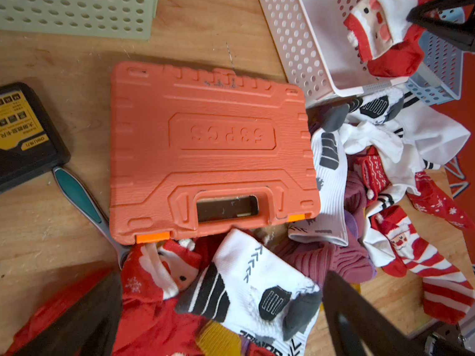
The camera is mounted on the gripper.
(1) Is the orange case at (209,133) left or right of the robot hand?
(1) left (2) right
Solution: (1) left
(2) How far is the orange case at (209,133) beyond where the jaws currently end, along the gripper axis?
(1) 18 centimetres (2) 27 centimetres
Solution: (1) 18 centimetres
